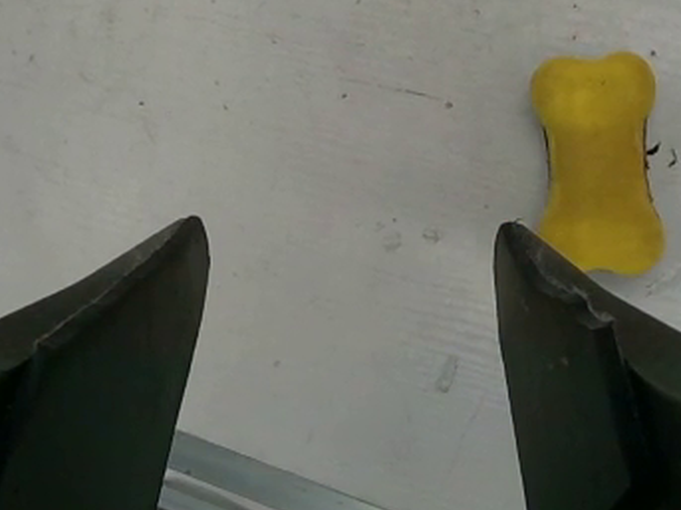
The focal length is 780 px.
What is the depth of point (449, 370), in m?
0.29
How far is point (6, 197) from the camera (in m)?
0.34
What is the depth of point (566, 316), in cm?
9.6
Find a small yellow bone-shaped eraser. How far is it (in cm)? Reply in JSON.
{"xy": [594, 104], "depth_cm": 25.4}
